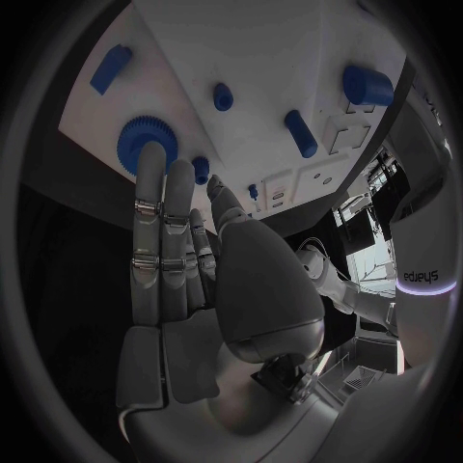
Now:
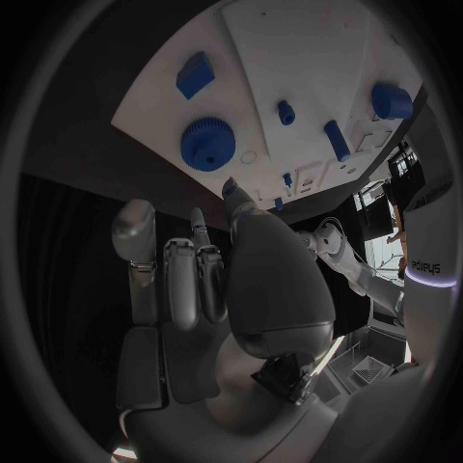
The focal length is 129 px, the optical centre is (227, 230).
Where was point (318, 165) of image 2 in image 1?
[287, 174]
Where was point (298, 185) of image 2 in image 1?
[267, 199]
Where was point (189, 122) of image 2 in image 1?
[124, 124]
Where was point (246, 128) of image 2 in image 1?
[187, 127]
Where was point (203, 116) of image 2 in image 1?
[136, 115]
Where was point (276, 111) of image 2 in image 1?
[211, 97]
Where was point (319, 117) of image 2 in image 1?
[276, 106]
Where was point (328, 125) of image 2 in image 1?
[289, 117]
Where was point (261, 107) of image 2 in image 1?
[193, 95]
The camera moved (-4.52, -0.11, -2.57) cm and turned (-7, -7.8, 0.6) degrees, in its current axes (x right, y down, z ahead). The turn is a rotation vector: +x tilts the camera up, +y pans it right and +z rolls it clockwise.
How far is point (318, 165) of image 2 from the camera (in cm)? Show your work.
Same point in image 1: (287, 174)
Lens distortion: too large to triangulate
Estimated depth ≈ 19.2 cm
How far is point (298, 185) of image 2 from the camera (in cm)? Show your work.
Same point in image 1: (267, 199)
Lens distortion: too large to triangulate
Estimated depth ≈ 25.5 cm
